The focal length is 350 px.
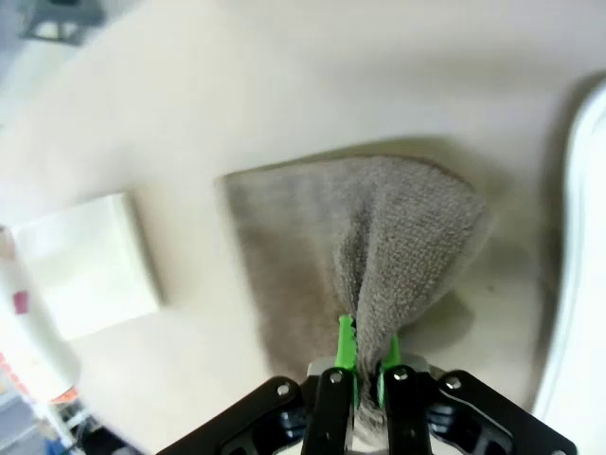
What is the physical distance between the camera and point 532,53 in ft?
0.370

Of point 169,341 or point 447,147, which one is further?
point 169,341

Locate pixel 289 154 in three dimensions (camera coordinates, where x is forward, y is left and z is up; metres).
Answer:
(0.184, 0.005, 0.046)

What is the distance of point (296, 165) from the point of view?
0.181 m

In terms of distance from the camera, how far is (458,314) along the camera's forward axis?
0.169 m

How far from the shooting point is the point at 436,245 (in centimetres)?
12.2

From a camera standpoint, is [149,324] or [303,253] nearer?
[303,253]

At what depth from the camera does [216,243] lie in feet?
0.760

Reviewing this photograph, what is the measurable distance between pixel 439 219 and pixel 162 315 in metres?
0.259

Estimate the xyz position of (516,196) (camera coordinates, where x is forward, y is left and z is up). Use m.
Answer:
(0.139, -0.102, 0.019)

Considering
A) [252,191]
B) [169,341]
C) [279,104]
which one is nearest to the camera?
[279,104]

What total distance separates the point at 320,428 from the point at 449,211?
0.091 meters

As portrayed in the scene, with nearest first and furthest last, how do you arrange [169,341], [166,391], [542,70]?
[542,70]
[169,341]
[166,391]

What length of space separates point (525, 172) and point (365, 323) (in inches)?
4.00

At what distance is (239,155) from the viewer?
200 millimetres

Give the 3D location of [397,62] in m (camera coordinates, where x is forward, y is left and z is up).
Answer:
(0.143, -0.046, 0.082)

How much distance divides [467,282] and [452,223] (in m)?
0.057

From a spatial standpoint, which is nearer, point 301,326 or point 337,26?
point 337,26

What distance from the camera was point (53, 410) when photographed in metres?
1.455

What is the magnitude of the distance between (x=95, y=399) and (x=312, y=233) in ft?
1.979

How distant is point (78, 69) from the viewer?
0.243 metres

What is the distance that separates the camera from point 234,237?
0.720ft

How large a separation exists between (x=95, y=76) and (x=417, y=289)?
290 mm
